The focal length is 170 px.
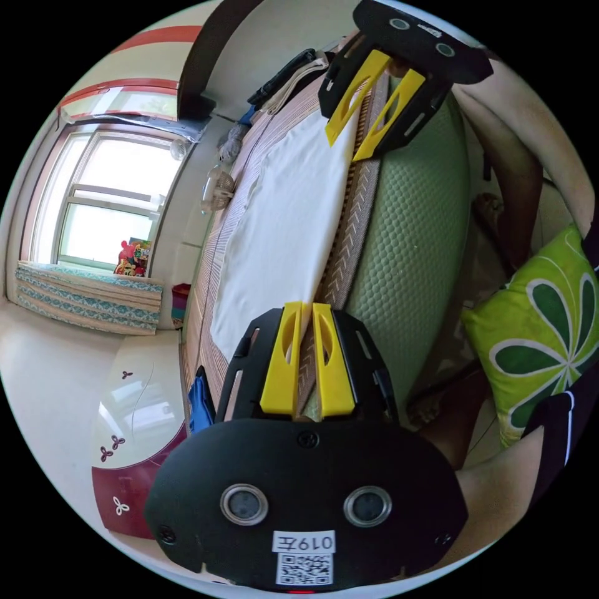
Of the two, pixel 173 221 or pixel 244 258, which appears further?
pixel 173 221

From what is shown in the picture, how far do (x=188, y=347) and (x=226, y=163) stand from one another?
3.090 metres

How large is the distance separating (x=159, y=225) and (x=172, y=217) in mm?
271

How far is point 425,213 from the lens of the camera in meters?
0.244

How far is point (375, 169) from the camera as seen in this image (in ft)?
0.873

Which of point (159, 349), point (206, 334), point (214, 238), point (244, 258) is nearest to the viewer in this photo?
point (244, 258)

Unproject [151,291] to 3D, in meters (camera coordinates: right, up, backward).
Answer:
(-2.629, 0.231, -2.346)

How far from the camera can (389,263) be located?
27.1 centimetres

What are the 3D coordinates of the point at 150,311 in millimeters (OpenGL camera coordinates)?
(-2720, -126, -2399)

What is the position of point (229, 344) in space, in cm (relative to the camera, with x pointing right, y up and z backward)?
(-27.1, -14.3, -59.5)

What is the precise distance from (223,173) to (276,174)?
4.447ft

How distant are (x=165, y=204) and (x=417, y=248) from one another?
3574mm

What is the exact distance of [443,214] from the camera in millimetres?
240

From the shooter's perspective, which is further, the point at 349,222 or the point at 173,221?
the point at 173,221

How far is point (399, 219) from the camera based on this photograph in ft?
0.846

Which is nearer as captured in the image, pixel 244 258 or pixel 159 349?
pixel 244 258

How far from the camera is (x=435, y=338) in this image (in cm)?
29.1

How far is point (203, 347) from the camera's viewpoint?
1.190 meters

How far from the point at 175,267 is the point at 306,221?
3256 mm

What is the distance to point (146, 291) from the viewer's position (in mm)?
2276

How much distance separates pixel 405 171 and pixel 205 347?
1.378 meters

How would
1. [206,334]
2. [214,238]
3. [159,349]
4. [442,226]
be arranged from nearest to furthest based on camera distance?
[442,226]
[206,334]
[214,238]
[159,349]

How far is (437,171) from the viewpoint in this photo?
22.5 cm
